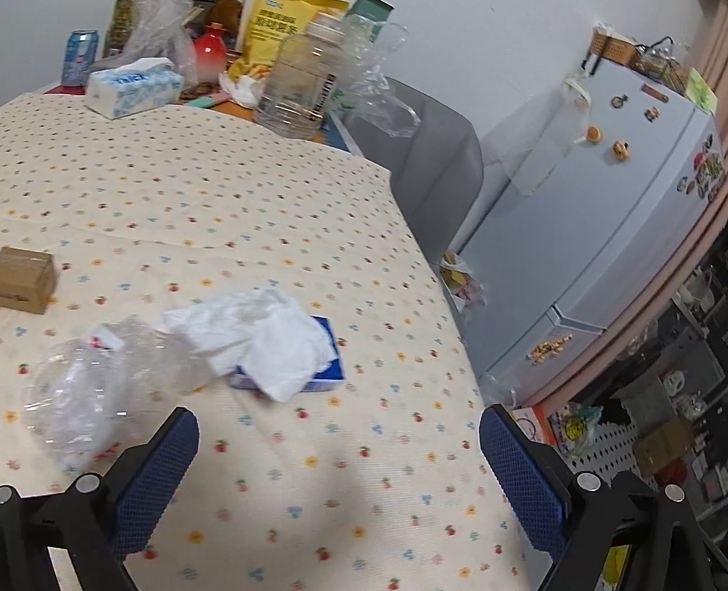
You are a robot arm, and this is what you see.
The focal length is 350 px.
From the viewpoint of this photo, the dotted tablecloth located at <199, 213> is 29.9cm away.
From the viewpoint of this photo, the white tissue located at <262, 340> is 19.2cm away.
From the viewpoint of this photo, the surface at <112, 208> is 25.0cm away.
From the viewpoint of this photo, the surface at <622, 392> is 210.1cm away.
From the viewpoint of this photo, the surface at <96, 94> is 34.0cm away.
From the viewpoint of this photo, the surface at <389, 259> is 39.4cm away.
